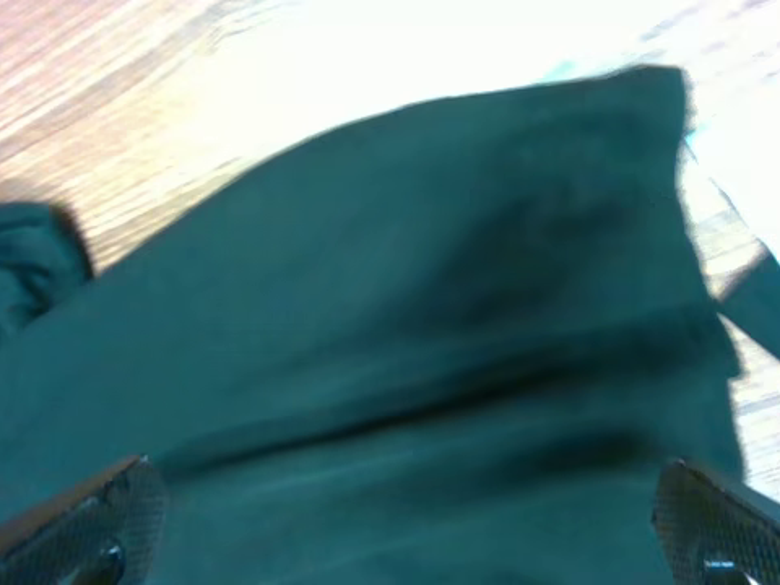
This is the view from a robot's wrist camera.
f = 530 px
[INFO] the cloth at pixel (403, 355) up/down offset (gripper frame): 7 cm down
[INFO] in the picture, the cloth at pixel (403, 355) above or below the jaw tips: above
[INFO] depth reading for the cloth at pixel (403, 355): 27 cm
